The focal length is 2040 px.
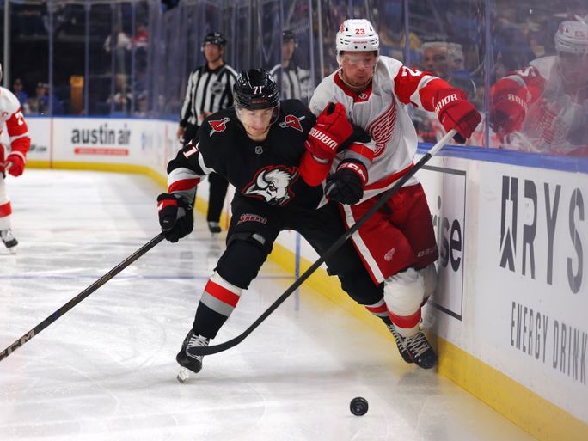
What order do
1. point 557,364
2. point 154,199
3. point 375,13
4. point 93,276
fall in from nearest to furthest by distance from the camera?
point 557,364 < point 375,13 < point 93,276 < point 154,199

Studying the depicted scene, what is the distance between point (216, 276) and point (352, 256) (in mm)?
656

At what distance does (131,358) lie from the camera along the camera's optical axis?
7595 millimetres

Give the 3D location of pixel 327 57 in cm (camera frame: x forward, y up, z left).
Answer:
(1101, 88, -18)

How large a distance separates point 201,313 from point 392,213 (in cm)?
85

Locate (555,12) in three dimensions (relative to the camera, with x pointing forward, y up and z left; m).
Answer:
(5.85, 0.60, -0.75)

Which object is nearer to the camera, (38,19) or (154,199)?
(154,199)

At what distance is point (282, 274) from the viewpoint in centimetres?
1184

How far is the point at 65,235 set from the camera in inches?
593

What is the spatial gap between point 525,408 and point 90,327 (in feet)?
10.7

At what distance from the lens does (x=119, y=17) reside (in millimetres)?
31832

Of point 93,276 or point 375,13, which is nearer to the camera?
point 375,13

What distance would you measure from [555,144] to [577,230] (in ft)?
1.67

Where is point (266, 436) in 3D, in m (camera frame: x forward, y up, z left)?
(5.76, -0.61, 0.08)

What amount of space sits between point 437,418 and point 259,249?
3.52 ft

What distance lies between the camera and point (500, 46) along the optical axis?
6.86 metres

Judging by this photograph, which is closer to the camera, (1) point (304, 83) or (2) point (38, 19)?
(1) point (304, 83)

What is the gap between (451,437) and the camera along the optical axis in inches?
224

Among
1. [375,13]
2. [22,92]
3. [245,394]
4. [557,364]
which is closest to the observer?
[557,364]

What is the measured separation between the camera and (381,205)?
6769 mm

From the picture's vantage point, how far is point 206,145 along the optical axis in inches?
267

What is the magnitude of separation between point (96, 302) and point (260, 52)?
4.70 meters

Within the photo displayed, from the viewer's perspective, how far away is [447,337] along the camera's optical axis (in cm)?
722
